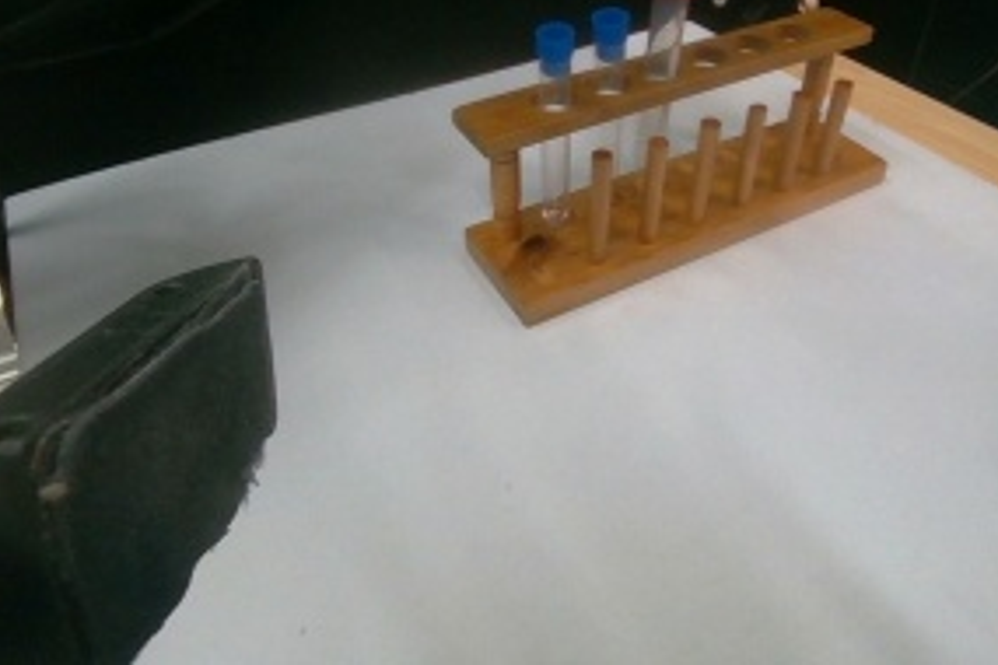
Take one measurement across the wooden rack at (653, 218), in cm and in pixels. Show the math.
Physical span ≈ 19.2 cm
Opposite edges: (496, 214), (840, 121)
Span in pixels = √((840 - 496)² + (214 - 121)²) = 356 px
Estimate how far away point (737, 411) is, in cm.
31.7
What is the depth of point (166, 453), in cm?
6.7
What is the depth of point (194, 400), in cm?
7.2
